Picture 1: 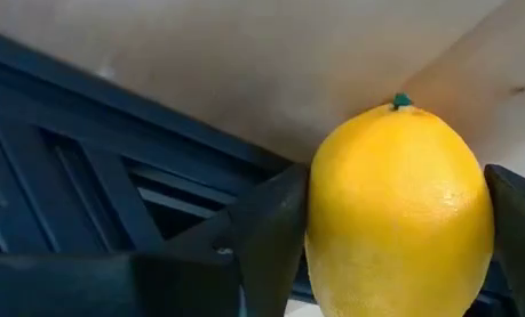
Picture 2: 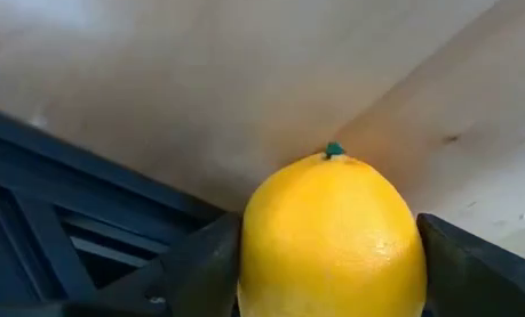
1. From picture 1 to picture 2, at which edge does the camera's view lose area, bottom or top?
bottom
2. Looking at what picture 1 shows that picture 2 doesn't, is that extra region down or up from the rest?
down
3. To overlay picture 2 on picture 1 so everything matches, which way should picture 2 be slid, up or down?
up
